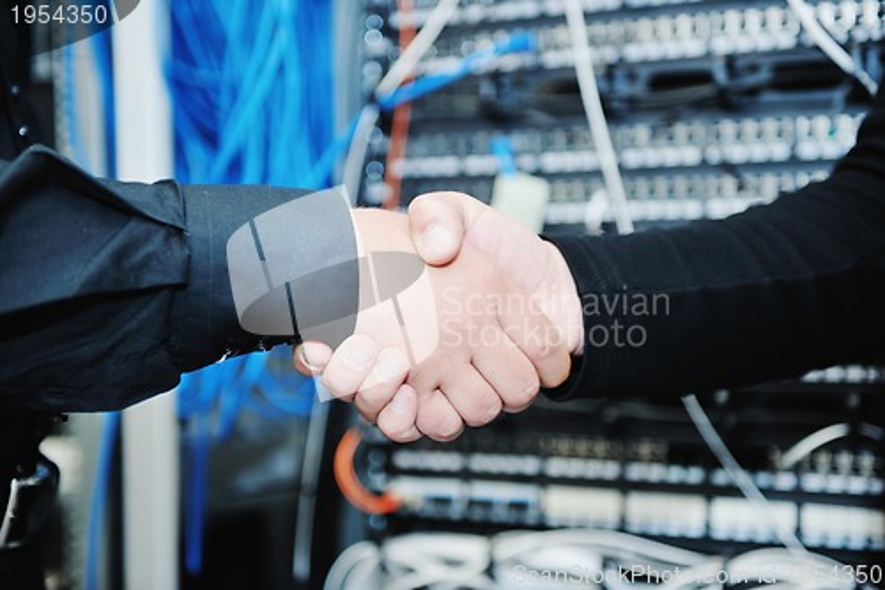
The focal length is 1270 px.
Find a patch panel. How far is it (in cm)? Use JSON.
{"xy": [638, 146], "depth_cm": 108.2}
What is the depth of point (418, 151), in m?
1.138
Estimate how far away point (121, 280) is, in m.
0.811
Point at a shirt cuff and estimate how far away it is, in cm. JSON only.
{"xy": [213, 275], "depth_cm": 84.9}
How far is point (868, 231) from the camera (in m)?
0.982
